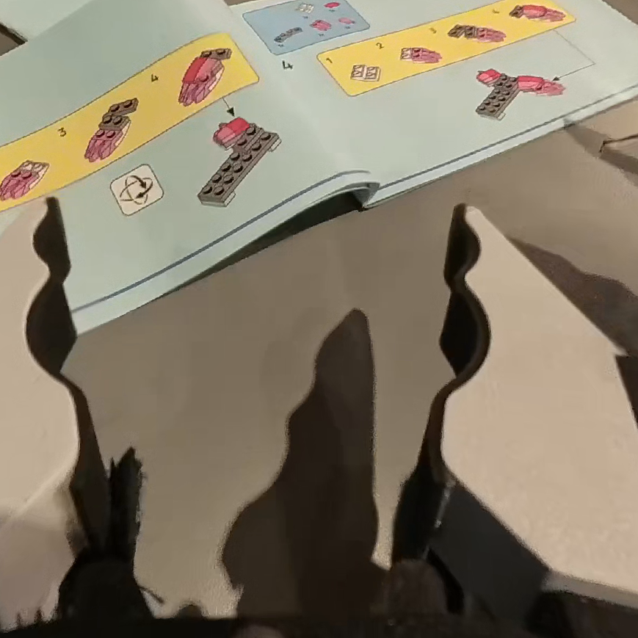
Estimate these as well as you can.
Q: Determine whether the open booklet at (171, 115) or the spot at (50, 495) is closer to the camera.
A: Closer: the spot at (50, 495)
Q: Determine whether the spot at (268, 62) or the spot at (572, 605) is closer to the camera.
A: Closer: the spot at (572, 605)
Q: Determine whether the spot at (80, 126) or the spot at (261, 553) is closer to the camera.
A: Closer: the spot at (261, 553)
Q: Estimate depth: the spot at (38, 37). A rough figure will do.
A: 22 cm, roughly.
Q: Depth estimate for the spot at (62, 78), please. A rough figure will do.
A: That's 21 cm.
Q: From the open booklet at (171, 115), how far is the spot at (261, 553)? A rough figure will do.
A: Close to 15 cm.
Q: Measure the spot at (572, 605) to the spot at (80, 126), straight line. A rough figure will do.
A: Best guess: 21 cm.
